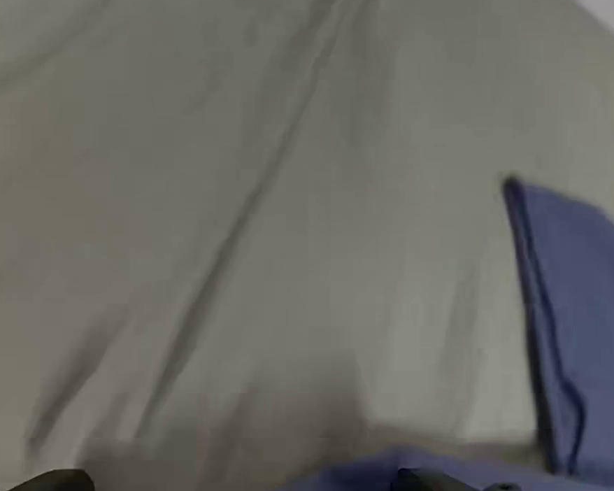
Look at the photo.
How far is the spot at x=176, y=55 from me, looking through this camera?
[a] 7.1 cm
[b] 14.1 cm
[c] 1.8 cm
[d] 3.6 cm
[b]
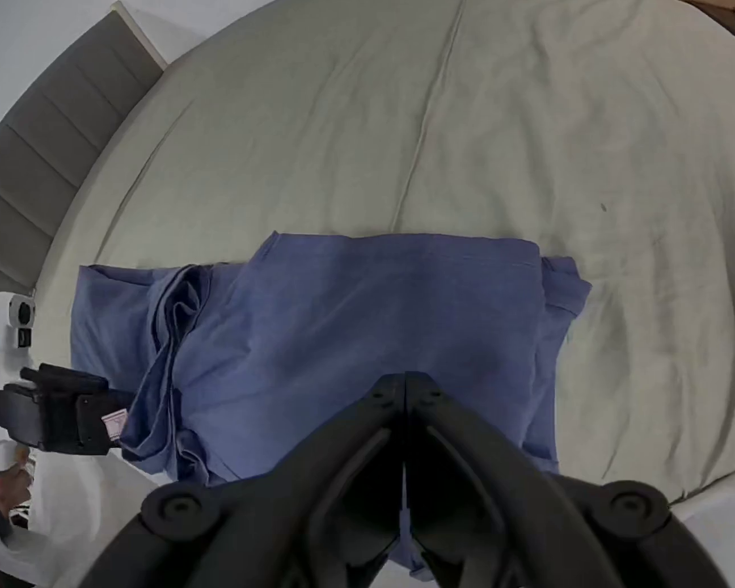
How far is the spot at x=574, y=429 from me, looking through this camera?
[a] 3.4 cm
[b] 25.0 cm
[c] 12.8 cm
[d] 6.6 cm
[c]
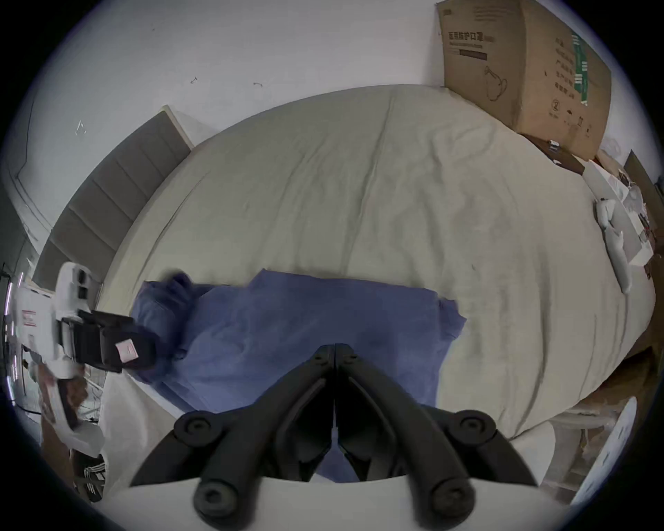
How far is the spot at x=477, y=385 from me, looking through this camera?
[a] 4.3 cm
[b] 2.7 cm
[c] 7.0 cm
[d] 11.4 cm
[d]
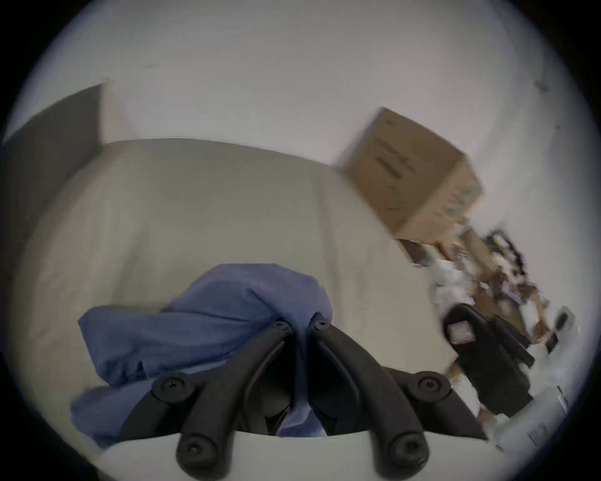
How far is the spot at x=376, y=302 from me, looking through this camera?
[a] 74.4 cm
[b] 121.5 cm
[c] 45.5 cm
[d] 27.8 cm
[c]
